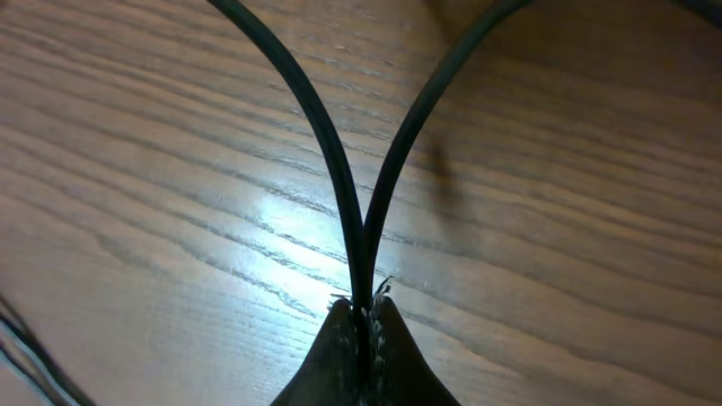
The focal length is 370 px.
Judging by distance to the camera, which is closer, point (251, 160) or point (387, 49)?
point (387, 49)

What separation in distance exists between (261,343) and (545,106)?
0.537 ft

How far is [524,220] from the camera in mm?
141

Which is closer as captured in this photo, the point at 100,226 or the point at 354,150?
the point at 354,150

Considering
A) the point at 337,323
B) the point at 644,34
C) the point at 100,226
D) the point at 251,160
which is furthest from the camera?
the point at 100,226

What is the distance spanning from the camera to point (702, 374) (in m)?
0.154

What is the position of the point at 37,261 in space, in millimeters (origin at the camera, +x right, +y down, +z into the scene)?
(-163, 30, 185)

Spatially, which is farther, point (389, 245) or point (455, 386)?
point (455, 386)

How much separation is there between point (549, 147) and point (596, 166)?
1.8 centimetres

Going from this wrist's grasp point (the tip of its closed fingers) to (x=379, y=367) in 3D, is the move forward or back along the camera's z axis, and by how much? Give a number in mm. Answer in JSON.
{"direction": "back", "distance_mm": 30}

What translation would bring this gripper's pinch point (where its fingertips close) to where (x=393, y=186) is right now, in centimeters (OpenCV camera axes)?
(1.4, -4.0, 4.6)

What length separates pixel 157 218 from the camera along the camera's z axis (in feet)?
0.541

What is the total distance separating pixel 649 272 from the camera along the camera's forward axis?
141 mm

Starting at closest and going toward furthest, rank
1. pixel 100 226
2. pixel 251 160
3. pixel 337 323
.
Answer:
pixel 337 323 → pixel 251 160 → pixel 100 226

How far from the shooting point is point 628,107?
122mm

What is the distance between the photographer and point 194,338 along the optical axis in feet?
0.616

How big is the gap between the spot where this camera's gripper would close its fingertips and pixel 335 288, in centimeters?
7.1

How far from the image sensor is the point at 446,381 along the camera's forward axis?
0.175 metres

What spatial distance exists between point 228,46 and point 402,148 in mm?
74

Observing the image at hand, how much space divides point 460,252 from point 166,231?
131 millimetres

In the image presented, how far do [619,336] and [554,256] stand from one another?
1.91 inches

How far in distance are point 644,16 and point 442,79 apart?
2.50 inches

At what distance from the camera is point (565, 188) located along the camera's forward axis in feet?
0.442

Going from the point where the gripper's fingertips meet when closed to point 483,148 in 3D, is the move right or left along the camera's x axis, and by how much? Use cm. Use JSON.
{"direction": "right", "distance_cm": 4.6}

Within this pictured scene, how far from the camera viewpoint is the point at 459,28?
0.122 meters

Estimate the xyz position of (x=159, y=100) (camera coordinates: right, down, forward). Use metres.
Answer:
(-0.079, -0.040, 0.145)

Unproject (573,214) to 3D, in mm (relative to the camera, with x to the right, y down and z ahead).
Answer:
(82, 5, 138)
